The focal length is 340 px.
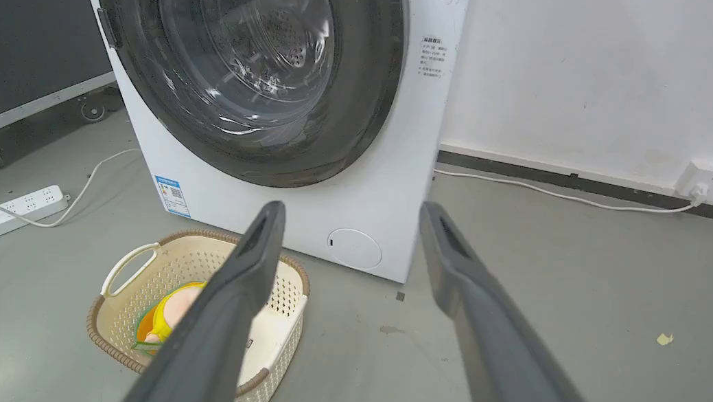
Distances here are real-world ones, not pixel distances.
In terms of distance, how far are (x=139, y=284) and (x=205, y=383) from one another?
60.6cm

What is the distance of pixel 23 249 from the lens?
29.43 inches

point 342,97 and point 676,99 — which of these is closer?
point 342,97

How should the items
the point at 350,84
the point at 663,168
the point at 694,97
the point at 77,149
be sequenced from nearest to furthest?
the point at 350,84
the point at 694,97
the point at 663,168
the point at 77,149

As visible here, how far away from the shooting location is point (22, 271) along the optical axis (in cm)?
70.0

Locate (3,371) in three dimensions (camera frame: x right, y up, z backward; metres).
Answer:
(-0.614, -0.298, -0.535)

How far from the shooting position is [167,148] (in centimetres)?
67.8

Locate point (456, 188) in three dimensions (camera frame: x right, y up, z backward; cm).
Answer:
(29.5, 3.8, -101.0)

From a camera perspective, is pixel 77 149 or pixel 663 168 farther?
pixel 77 149

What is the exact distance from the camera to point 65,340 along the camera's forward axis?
58.7 cm

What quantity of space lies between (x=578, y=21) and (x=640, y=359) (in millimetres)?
726

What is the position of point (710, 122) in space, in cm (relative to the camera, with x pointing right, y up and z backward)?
(86.9, 19.2, -80.9)

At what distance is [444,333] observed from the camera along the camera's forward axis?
649 millimetres

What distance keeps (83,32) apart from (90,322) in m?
1.118

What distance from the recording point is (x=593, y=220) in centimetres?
91.9

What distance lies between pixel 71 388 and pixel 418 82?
2.394ft

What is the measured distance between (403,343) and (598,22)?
83.5 centimetres

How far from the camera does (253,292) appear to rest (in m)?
0.084

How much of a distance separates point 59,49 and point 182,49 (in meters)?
0.854

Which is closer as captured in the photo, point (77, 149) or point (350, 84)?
point (350, 84)

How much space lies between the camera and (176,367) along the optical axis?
0.060 m

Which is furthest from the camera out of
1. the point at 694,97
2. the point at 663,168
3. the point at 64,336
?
the point at 663,168

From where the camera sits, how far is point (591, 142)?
3.041ft
